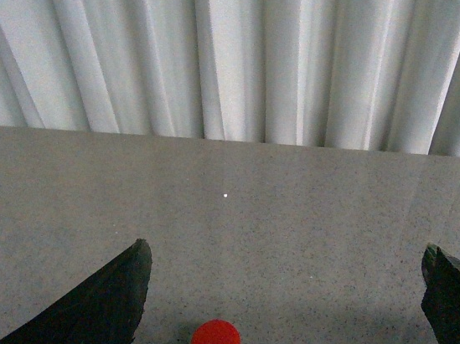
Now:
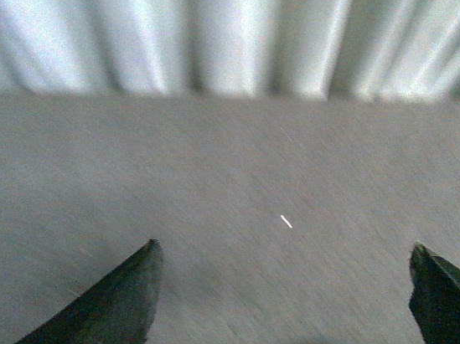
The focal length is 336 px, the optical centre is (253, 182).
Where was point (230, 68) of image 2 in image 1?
[356, 129]
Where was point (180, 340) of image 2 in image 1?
[344, 288]
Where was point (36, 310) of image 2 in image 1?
[241, 259]
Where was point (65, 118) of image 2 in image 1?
[236, 158]
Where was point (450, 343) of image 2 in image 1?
on the gripper
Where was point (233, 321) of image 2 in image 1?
[381, 283]
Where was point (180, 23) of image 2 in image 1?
[322, 97]
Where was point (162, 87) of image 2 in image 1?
[301, 142]
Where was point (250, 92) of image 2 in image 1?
[368, 149]
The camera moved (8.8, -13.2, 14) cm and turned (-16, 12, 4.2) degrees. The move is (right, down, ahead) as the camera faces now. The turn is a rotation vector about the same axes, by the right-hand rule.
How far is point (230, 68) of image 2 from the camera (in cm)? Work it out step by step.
Same point in image 1: (356, 129)
Lens distortion: small
Corrected for the turn = (356, 129) rotated by (16, -12, -4.2) degrees = (280, 24)
Disparity in x = 280 - 230 = 50 px
Pixels from centre = 280 - 253 = 27 px
Depth = (focal length * move right - pixels from centre * move ahead) / disparity = (336 * 8.8 - 27 * 14) / 50 = (2956.8 - 378) / 50 = 2578.8 / 50 = 51.6 cm
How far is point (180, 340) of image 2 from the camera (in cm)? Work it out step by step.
Same point in image 1: (344, 288)
Lens distortion: small
Corrected for the turn = (344, 288) rotated by (16, -12, -4.2) degrees = (272, 185)
Disparity in y = 185 - 340 = -155 px
Pixels from centre = 185 - 182 = 3 px
Depth = (focal length * move down - pixels from centre * move ahead) / disparity = (336 * (-13.2) - 3 * 14) / (-155) = (-4435.2 - 42) / (-155) = -4477.2 / (-155) = 28.9 cm
